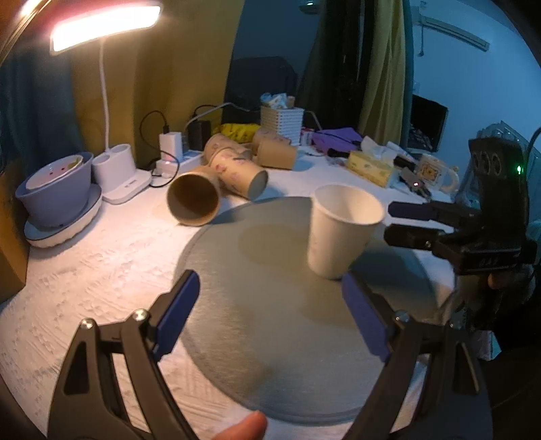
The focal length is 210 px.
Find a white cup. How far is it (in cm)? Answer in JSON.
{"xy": [335, 234], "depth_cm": 16.9}
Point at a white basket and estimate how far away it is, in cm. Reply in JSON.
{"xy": [286, 123], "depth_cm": 53.3}
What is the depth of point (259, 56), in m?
0.614
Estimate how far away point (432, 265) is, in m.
0.235
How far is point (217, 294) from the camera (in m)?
0.183
